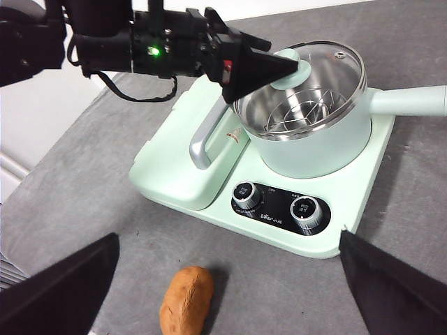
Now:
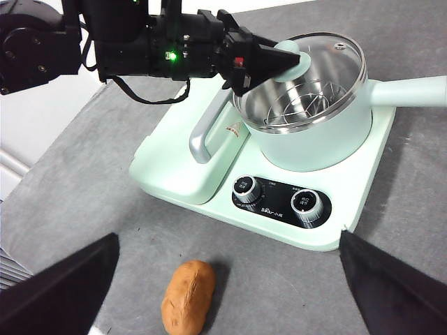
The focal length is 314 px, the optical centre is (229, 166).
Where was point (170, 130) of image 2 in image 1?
[170, 136]
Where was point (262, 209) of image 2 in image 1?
[262, 216]
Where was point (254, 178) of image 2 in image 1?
[254, 184]
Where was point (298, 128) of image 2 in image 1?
[298, 136]
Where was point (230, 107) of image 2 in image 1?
[231, 114]
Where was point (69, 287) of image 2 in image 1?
on the gripper
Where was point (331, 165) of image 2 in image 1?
[330, 172]
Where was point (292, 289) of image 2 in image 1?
[291, 296]
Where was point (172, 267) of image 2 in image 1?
[171, 273]
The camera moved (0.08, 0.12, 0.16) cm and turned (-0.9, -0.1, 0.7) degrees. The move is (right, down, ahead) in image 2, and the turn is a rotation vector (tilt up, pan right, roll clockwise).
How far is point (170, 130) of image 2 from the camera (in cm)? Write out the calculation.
In image 1: (170, 136)
Lens distortion: small
Corrected for the turn = (170, 136) rotated by (0.9, 0.1, -0.7) degrees = (170, 132)
Disparity in y = 132 - 130 = 2 px, too small to triangulate
Depth by eye ~ 51.9 cm
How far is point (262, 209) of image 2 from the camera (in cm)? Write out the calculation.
In image 1: (262, 216)
Lens distortion: small
Corrected for the turn = (262, 216) rotated by (0.9, 0.1, -0.7) degrees = (263, 211)
Disparity in y = 211 - 209 = 2 px, too small to triangulate
Depth by eye ~ 39.6 cm
